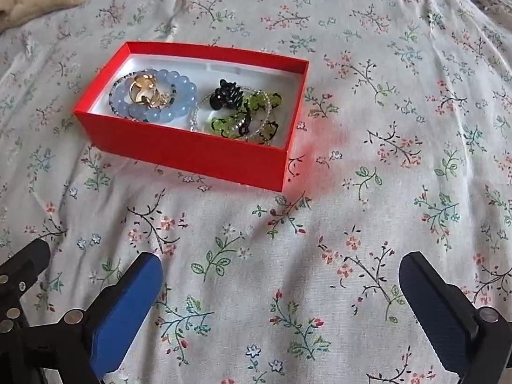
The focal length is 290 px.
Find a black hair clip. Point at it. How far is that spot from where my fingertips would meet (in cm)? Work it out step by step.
Where the fingertips would meet: pixel (285, 252), depth ~ 12.9 cm
Black hair clip: pixel (226, 95), depth ~ 20.9 cm
Forward = object depth - fingertip depth = 20.9 - 12.9 = 8.0 cm
Right of the fingertips ~ -4.4 cm
Down from the fingertips ~ -9.6 cm
Distance = sqrt(forward**2 + right**2 + down**2) = sqrt(8.0**2 + (-4.4)**2 + (-9.6)**2) = 13.2 cm
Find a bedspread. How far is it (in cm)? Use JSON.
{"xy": [431, 138], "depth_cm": 25.1}
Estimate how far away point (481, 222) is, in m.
0.209
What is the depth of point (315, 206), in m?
0.210
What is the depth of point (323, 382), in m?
0.150
